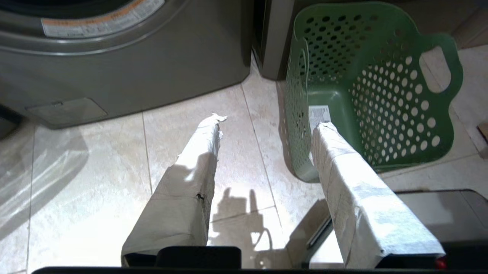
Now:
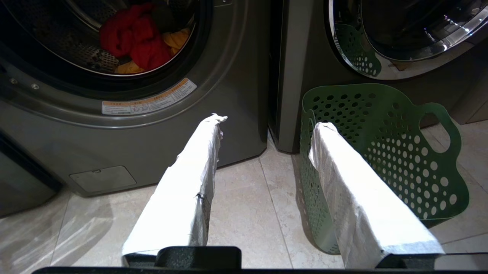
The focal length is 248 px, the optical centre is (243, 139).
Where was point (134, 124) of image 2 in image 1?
[91, 50]
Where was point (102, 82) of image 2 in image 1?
out of view
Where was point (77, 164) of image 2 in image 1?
[32, 97]
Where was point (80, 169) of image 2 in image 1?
[37, 101]
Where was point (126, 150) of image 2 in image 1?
[87, 80]
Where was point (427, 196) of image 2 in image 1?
[410, 134]
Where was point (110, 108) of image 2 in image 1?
[55, 29]
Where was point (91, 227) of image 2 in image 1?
[66, 160]
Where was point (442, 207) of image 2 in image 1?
[422, 148]
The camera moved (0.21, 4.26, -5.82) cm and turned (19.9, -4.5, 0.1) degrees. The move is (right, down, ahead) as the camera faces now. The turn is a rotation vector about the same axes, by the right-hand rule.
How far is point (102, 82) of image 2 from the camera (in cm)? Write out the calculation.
In image 1: out of view, so can't triangulate
Estimated depth ~ 60.8 cm
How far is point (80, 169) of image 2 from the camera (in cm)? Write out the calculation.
In image 1: (37, 101)
Lens distortion: small
Without the rotation = (37, 101) rotated by (-19.9, 4.5, -0.1) degrees = (67, 188)
Shift in y = 188 - 169 = 19 px
Pixels from centre = 188 - 139 = 49 px
Depth = (focal length * move down - pixels from centre * move ahead) / shift = (248 * 4.26 - 49 * (-5.82)) / 19 = (1056.48 - (-285.18)) / 19 = 1341.66 / 19 = 70.6 cm
